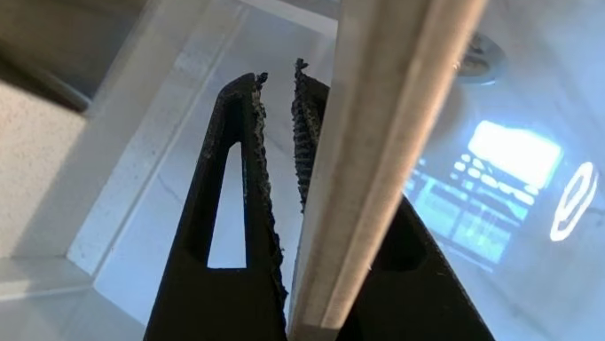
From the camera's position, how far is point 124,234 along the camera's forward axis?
2.098 ft

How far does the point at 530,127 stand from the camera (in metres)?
0.600

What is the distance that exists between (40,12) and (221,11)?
0.667 ft

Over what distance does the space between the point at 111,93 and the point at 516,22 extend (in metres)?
0.429

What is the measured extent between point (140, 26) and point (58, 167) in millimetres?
172

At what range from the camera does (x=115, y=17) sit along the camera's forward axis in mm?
587

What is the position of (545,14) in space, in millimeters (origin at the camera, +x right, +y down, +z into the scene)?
(246, -161, 606)

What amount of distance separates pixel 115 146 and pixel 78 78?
87 mm

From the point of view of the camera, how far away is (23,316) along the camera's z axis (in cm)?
49.2

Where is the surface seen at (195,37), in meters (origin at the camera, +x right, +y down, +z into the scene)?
(-0.122, -0.151, 0.631)

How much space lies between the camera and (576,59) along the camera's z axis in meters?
0.599

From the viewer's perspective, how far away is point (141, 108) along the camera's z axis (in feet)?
2.060

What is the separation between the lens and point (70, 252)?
0.638 metres

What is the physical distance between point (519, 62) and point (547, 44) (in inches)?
1.28

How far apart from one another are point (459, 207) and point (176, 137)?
30.8 centimetres

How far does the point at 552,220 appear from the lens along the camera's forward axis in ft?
1.939

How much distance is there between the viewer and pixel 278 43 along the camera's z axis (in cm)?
62.4

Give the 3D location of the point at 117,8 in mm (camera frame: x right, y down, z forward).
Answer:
(-201, -175, 587)
